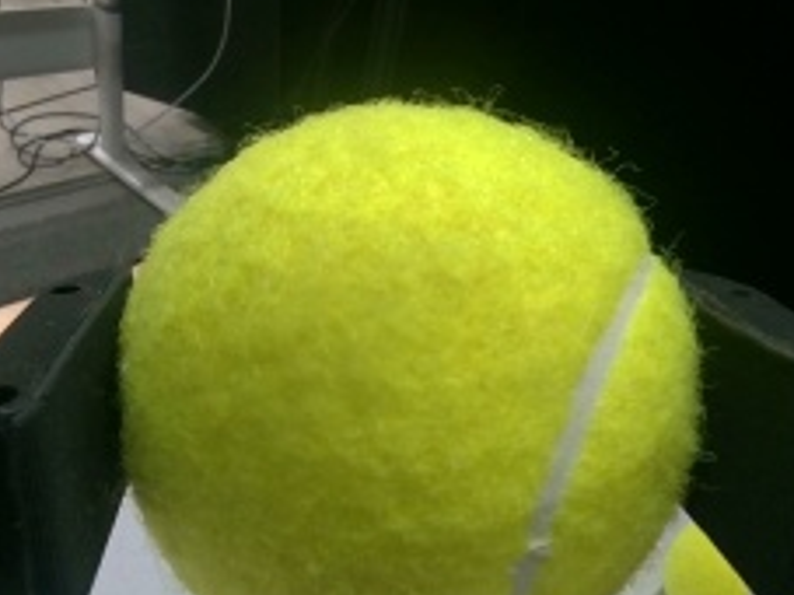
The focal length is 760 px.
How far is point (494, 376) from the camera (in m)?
0.075
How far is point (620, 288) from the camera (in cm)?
8.0
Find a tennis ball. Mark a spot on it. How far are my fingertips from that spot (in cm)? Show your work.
Where the fingertips would meet: at (375, 352), depth ≈ 10.8 cm
Tennis ball: at (410, 355), depth ≈ 7.4 cm
Forward = object depth - fingertip depth = 7.4 - 10.8 = -3.4 cm
Right of the fingertips ≈ 0.2 cm
Down from the fingertips ≈ 0.2 cm
Straight-line distance = √(forward² + right² + down²) = √((-3.4)² + 0.2² + 0.2²) = 3.4 cm
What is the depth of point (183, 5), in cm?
186.0
